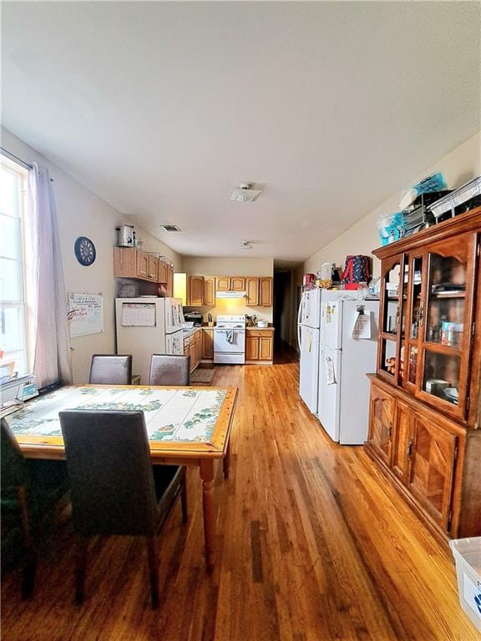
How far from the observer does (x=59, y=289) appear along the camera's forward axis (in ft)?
6.91

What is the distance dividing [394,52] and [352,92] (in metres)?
0.23

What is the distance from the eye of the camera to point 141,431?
1.07 m

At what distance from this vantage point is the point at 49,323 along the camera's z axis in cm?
203

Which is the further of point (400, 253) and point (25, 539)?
point (400, 253)

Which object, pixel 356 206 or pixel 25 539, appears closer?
pixel 25 539

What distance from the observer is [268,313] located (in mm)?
6480

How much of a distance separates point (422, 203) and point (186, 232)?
3.31m

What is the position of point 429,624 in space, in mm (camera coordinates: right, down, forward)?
(832, 1339, 1103)

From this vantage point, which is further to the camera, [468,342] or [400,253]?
[400,253]

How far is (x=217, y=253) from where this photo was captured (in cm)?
593

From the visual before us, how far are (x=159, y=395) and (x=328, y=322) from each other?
6.12 ft

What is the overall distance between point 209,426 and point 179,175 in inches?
84.4

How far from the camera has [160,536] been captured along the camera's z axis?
155cm

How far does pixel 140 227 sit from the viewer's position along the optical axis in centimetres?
389

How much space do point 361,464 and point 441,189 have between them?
2265mm

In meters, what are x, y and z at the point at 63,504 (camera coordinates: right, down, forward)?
(-1.26, 1.31, 1.78)

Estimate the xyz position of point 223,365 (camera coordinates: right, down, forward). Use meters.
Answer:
(-0.40, 1.04, 5.86)

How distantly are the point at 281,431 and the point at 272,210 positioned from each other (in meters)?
2.61

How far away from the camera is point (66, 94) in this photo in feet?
4.60

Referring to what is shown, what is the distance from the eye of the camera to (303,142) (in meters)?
1.78

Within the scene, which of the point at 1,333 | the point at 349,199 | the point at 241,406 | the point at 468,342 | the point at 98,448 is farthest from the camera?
the point at 241,406

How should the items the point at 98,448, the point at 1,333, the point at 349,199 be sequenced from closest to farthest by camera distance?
the point at 98,448 < the point at 1,333 < the point at 349,199
